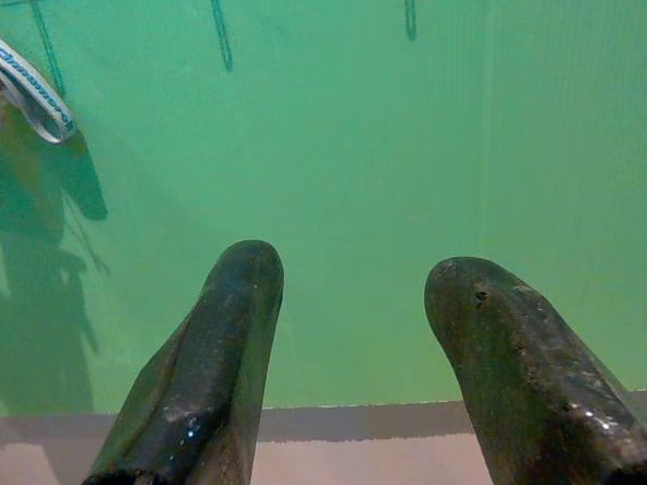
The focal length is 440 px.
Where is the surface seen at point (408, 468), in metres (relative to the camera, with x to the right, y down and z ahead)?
(0.073, 0.197, 0.385)

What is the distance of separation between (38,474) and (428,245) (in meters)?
0.44

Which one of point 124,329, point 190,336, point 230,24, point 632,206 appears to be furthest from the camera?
point 124,329

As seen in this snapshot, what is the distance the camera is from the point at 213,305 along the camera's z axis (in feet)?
0.23

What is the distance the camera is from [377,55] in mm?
223

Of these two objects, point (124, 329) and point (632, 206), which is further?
point (124, 329)

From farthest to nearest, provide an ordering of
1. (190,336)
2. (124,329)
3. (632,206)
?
(124,329), (632,206), (190,336)

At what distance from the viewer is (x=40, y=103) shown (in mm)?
223

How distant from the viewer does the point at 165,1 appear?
0.22 m

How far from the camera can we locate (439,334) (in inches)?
3.88

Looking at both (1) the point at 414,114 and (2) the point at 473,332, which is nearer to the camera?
(2) the point at 473,332

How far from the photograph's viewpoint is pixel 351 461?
38.6 cm

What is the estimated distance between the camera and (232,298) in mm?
72

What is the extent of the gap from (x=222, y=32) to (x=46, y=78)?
0.10m

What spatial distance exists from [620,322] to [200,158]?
28.7 cm

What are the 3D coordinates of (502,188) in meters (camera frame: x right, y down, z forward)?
(0.102, -0.031, 0.252)

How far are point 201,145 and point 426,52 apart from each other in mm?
131

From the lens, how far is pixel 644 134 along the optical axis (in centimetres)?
23.5

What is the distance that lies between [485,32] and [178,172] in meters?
0.18

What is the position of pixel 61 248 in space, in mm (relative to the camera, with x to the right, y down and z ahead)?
(-171, 4, 284)

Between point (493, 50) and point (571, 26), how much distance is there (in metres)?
0.04

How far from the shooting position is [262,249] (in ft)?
0.31
